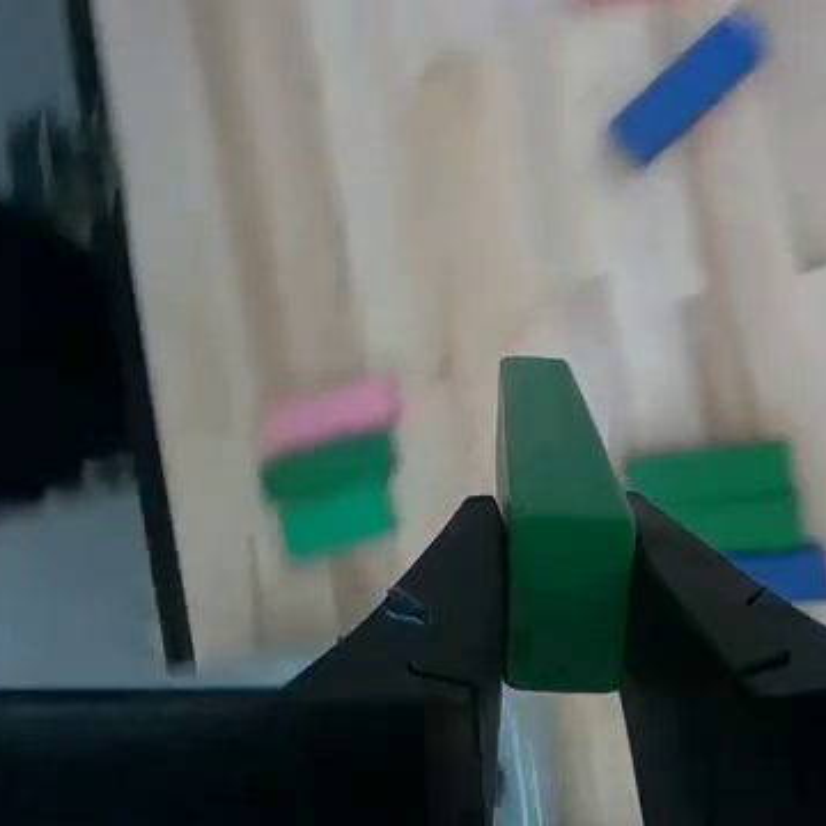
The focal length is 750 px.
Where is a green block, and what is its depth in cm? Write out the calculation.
Position in the image: (567, 508)
Edge pixels: (508, 525), (634, 525)
Apparent span = 634 − 508 = 126 px
Actual span ≈ 1.5 cm
Distance from the camera = focal length × actual span ÷ apparent span = 750 × 1.5 ÷ 126 = 8.9 cm
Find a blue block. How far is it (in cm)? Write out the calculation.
Position in the image: (719, 58)
Edge pixels: (670, 66), (710, 108)
Apparent span = √((710 − 670)² + (108 − 66)²) = 58 px
Actual span ≈ 2.7 cm
Distance from the camera = focal length × actual span ÷ apparent span = 750 × 2.7 ÷ 58 = 34.9 cm
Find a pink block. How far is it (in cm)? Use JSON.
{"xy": [352, 411], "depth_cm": 39.9}
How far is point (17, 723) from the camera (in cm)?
3.5
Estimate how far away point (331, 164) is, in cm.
40.4
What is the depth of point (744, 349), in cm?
34.8
